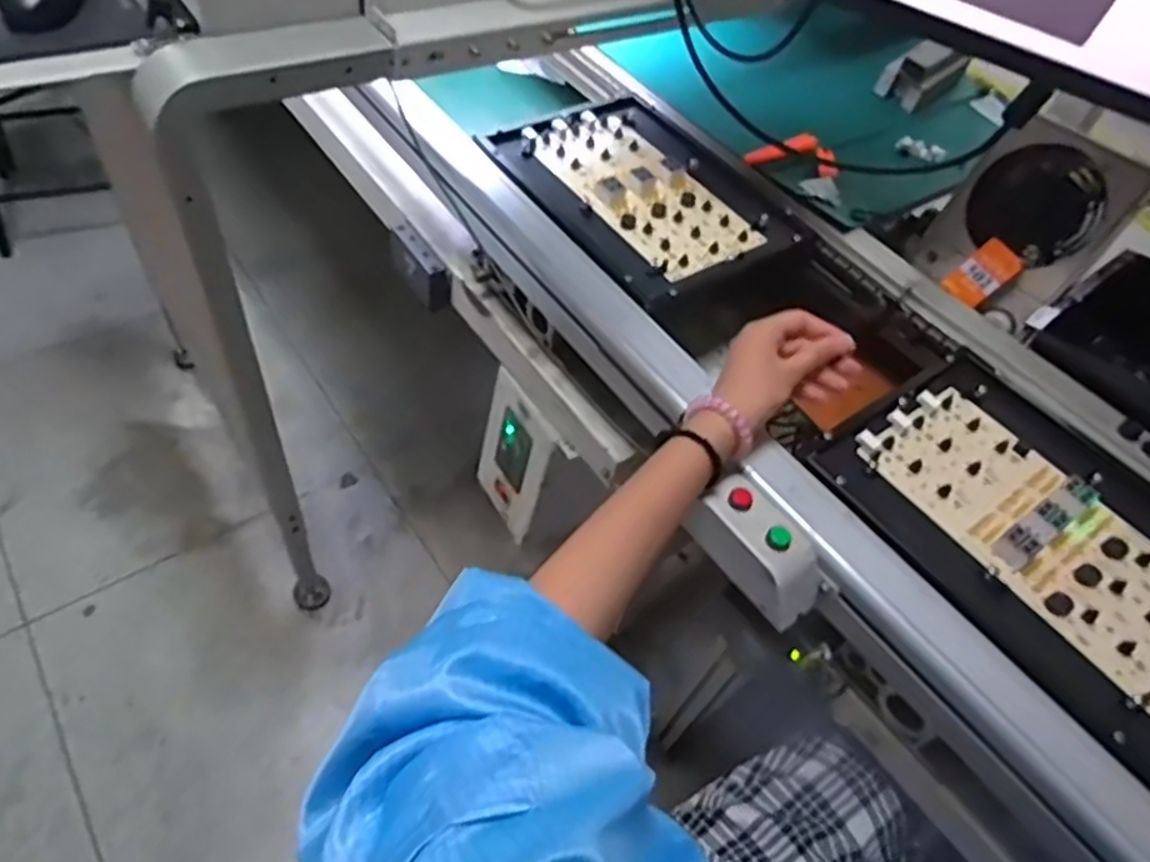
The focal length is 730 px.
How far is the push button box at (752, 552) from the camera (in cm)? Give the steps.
Endpoints: (707, 494), (813, 605)
True span ≈ 11.4 cm
Span in the image = √((813 - 707)² + (605 - 494)²) = 153 px
Distance = focal length · true span / span in the image = 730 · 11.4 / 153 = 54.4 cm
